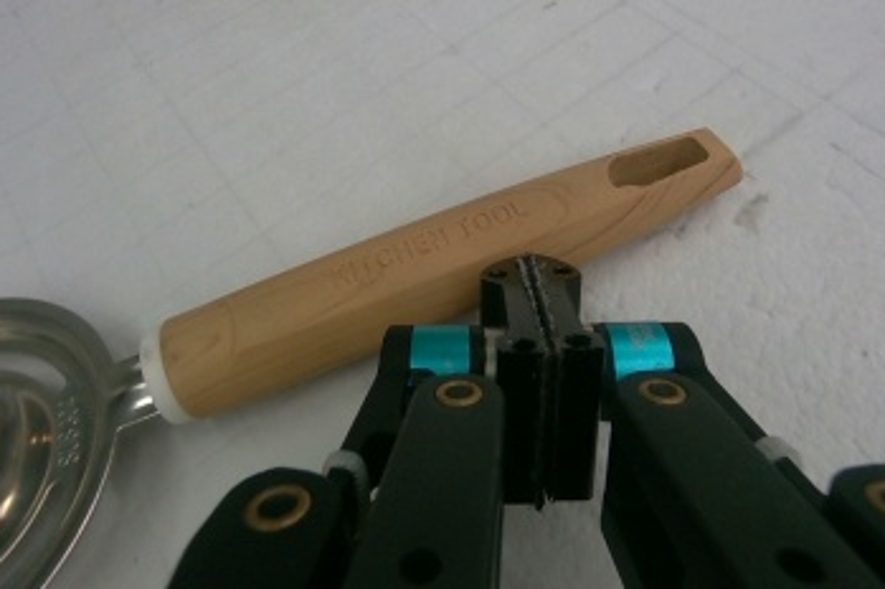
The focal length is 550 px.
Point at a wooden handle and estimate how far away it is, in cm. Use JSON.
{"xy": [305, 321], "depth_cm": 10.4}
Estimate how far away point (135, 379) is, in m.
0.111
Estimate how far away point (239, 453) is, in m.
0.106
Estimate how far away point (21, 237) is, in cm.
13.8
